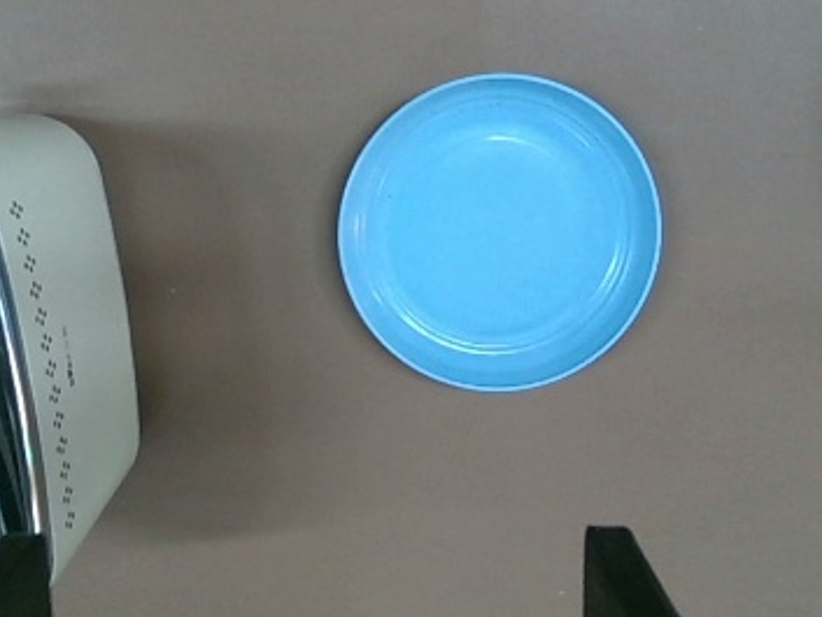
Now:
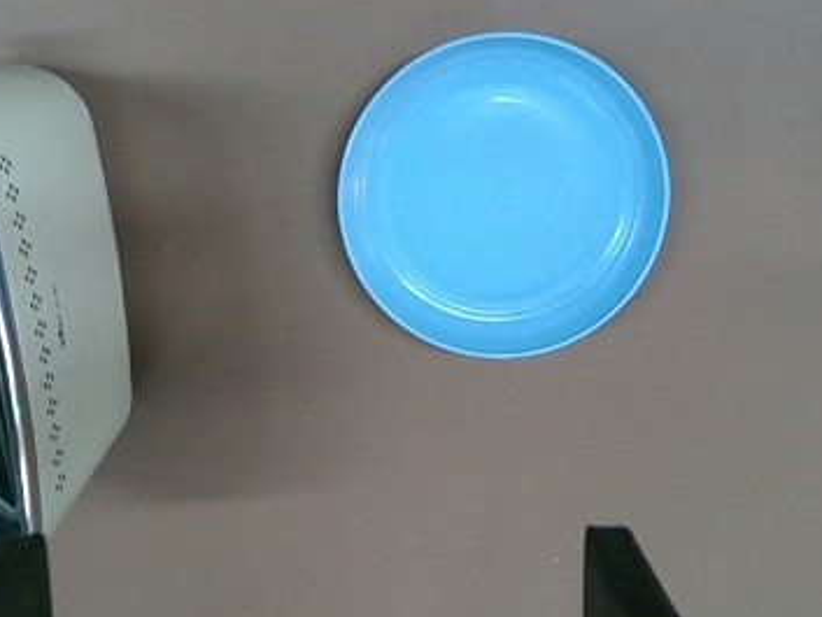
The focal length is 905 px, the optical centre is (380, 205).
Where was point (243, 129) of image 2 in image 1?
[245, 172]
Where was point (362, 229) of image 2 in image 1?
[362, 267]
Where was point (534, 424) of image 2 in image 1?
[536, 457]
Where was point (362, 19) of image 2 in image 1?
[358, 64]
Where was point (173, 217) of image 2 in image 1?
[178, 259]
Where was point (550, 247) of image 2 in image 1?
[547, 281]
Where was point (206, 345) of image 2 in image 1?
[211, 384]
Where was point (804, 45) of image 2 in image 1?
[787, 80]
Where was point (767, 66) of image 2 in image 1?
[752, 100]
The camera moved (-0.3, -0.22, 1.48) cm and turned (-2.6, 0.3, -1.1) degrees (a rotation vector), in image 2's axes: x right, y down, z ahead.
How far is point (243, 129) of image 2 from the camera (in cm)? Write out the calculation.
Match in image 1: (245, 172)
Lens distortion: small
Without the rotation = (245, 172) rotated by (2.6, -0.3, 1.1) degrees = (241, 128)
Parallax in x = 241 - 243 = -2 px, too small to triangulate
Depth: about 55.7 cm
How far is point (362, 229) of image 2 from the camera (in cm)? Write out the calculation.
Match in image 1: (362, 267)
Lens distortion: small
Without the rotation = (362, 267) rotated by (2.6, -0.3, 1.1) degrees = (357, 225)
Parallax in x = 357 - 362 = -5 px, too small to triangulate
Depth: about 55.3 cm
